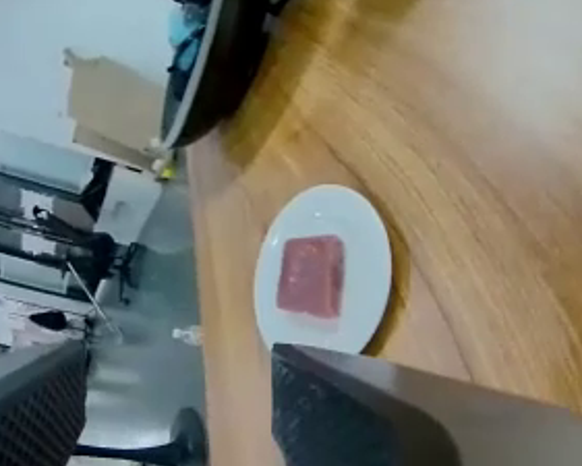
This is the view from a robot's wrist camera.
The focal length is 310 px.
[request] Which of the white plate and pixel (123,11) is at the greater distance from the camera?
[reply] Pixel (123,11)
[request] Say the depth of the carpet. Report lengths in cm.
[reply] Not in the image
